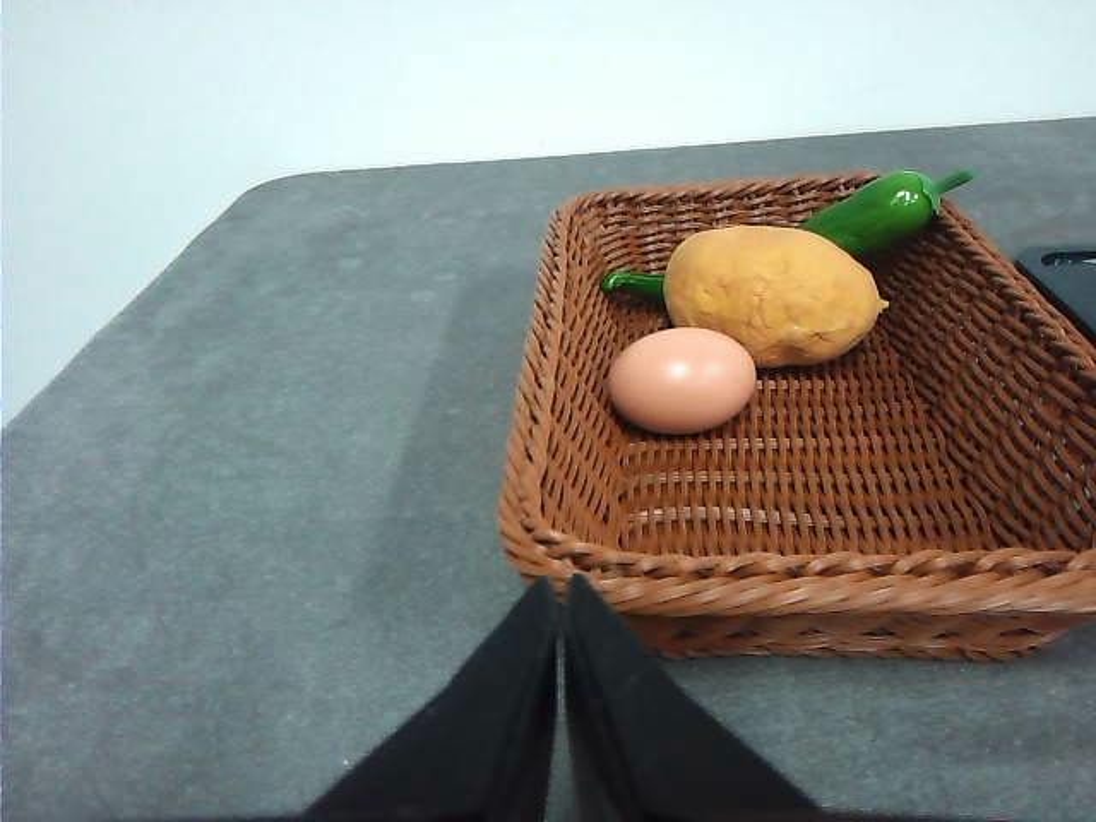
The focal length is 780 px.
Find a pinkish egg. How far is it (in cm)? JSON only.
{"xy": [680, 377], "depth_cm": 30.2}
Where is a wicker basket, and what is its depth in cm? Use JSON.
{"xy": [567, 430], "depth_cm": 27.1}
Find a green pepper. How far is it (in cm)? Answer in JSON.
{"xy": [870, 213], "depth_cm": 36.7}
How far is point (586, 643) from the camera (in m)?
0.098
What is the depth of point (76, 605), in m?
0.283
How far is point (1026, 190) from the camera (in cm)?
54.8
